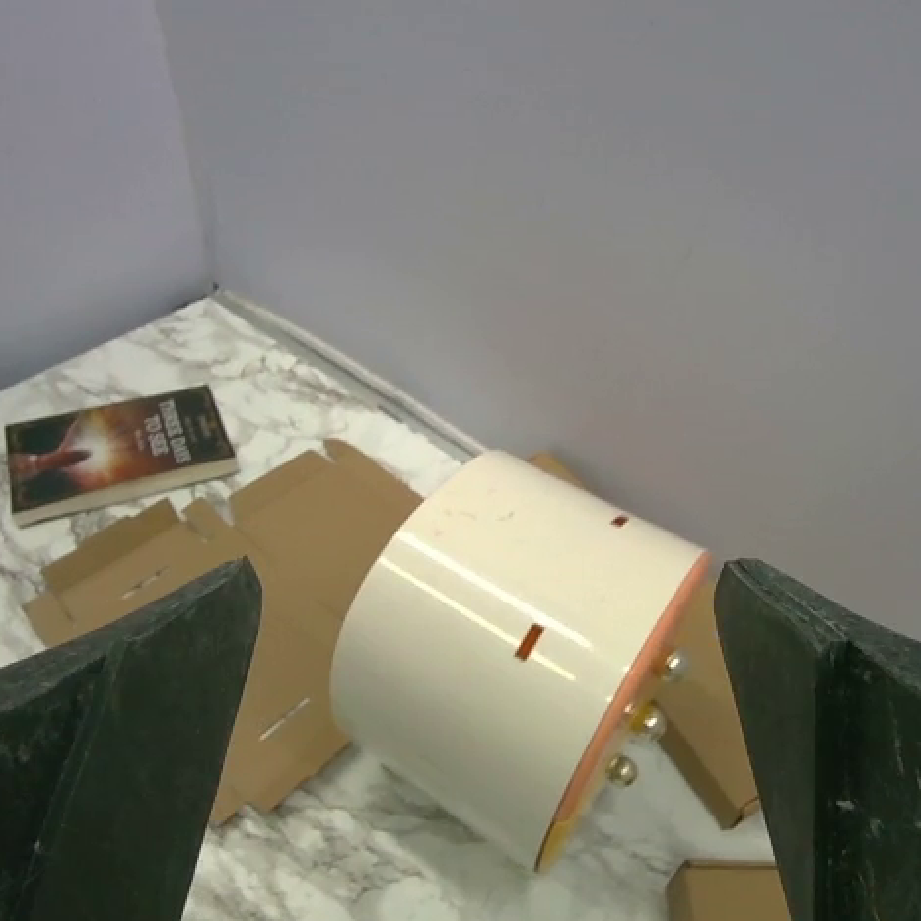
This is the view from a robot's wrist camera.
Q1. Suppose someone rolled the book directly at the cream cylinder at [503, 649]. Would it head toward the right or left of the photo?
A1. right

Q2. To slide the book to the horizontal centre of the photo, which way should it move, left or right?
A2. right

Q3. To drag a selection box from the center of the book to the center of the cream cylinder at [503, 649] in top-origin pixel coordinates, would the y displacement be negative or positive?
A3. positive

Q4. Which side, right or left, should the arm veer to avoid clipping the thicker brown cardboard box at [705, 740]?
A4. left

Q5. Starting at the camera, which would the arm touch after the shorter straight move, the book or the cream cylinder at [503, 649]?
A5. the cream cylinder

